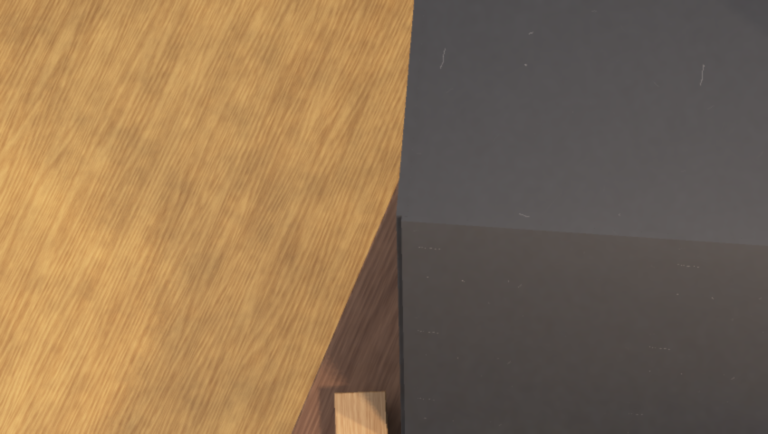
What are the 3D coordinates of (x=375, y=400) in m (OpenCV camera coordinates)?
(-0.008, 0.174, 1.854)

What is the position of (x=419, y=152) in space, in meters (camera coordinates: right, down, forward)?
(0.024, -0.044, 1.332)

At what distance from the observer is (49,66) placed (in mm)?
2790

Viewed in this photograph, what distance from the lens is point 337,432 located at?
6.045ft

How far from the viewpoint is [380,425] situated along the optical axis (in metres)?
1.845

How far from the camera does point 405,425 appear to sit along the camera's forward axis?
1.765 meters

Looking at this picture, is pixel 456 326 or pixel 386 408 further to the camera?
pixel 386 408

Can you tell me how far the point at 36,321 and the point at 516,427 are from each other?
3.530 feet

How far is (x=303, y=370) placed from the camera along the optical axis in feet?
8.574

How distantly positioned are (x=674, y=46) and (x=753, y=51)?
0.178ft

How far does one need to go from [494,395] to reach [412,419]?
0.112 meters

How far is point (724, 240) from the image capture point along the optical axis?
1.304 meters

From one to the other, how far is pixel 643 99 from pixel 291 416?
1326 mm

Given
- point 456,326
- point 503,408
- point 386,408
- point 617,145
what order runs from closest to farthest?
point 617,145
point 456,326
point 503,408
point 386,408

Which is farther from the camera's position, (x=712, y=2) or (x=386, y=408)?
(x=386, y=408)

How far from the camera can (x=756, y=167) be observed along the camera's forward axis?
1324mm

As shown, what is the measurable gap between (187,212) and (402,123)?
0.325 metres

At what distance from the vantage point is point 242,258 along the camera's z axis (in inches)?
105.32

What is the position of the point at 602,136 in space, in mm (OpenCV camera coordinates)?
(148, -54, 1334)

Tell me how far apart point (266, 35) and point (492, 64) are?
147.5cm

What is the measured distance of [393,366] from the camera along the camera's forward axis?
1.917m

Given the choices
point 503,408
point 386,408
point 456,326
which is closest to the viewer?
point 456,326
